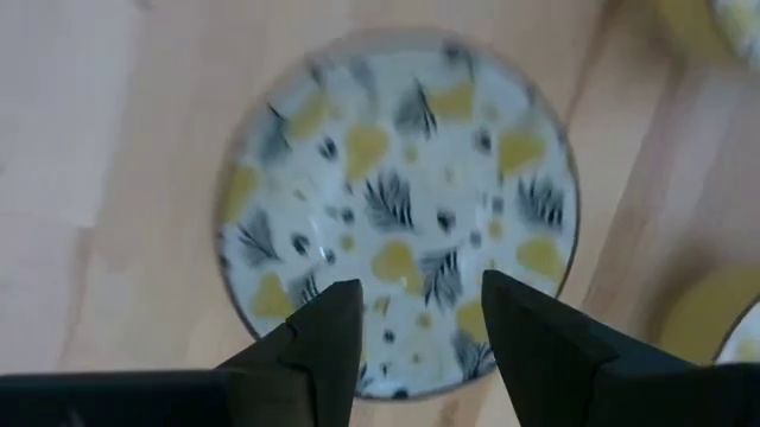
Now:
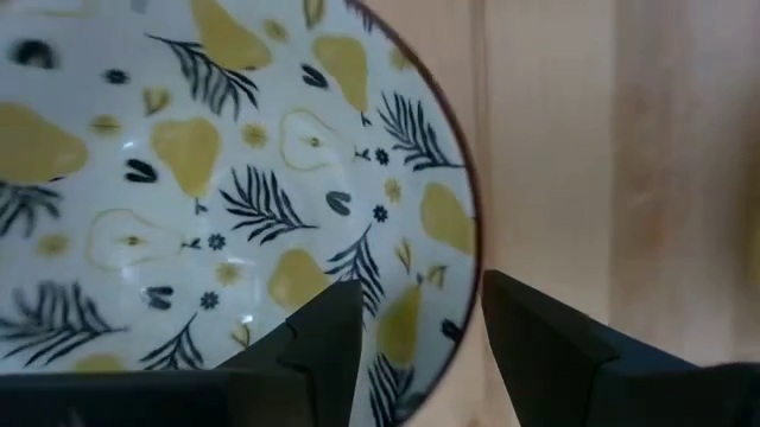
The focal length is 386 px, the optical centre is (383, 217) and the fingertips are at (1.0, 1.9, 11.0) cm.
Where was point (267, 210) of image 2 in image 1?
[393, 207]
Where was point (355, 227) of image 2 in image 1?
[450, 241]
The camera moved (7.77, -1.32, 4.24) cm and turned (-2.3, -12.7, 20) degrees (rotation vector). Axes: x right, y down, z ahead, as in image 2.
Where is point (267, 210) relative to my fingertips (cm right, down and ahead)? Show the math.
Same point in image 1: (393, 207)
Lens distortion: small
With the camera's turn undone = (393, 207) rotated by (2.3, 12.7, -20) degrees = (472, 173)
Parallax in x = 472 - 267 = 205 px
Pixels from centre = 472 - 383 = 89 px
Depth = (focal length * move right - pixels from centre * move ahead) / parallax = (386 * 7.77 - 89 * 4.24) / 205 = (2999.22 - 377.36) / 205 = 2621.86 / 205 = 12.8 cm
Right of the camera = (x - centre x) * depth / focal length = (267 - 383) * 12.8 / 386 = -3.8 cm
Down from the camera = (y - centre y) * depth / focal length = (210 - 217) * 12.8 / 386 = -0.2 cm
From the fingertips = (right, down, depth) - fingertips = (-3.8, -0.2, 12.8) - (1.0, 1.9, 11.0) = (-4.8, -2.1, 1.8) cm
Between the fingers? no
